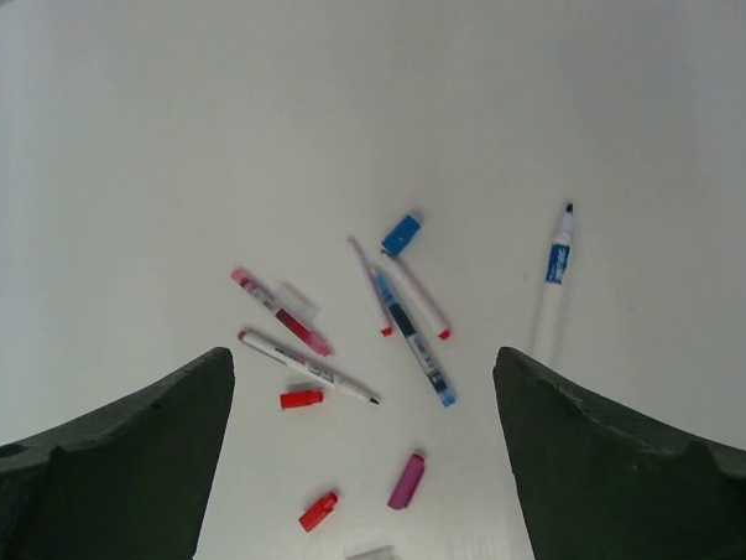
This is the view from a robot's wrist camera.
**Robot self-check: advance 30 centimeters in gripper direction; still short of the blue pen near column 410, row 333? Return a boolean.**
False

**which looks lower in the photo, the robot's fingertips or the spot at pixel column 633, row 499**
The spot at pixel column 633, row 499

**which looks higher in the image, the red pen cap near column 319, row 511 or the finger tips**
The finger tips

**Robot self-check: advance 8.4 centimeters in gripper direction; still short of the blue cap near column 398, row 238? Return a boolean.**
True

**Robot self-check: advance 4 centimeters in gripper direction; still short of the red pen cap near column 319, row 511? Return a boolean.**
False

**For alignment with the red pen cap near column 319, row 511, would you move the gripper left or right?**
Left

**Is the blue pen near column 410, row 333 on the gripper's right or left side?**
Right

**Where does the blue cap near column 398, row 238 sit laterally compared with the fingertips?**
Right 2.6 centimeters

